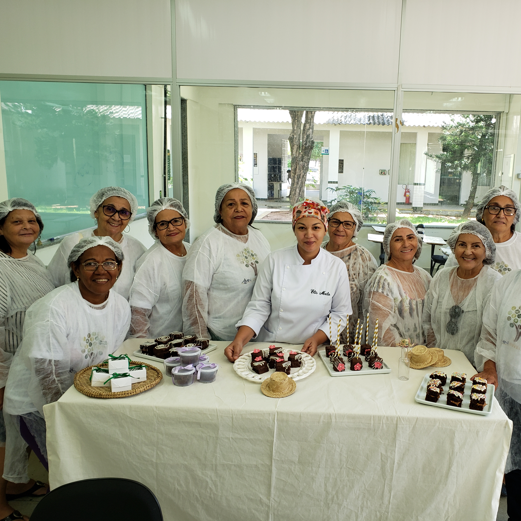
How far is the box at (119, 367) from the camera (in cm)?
201.9
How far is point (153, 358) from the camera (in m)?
2.420
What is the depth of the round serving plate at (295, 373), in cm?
215.9
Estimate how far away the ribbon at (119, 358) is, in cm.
192.2
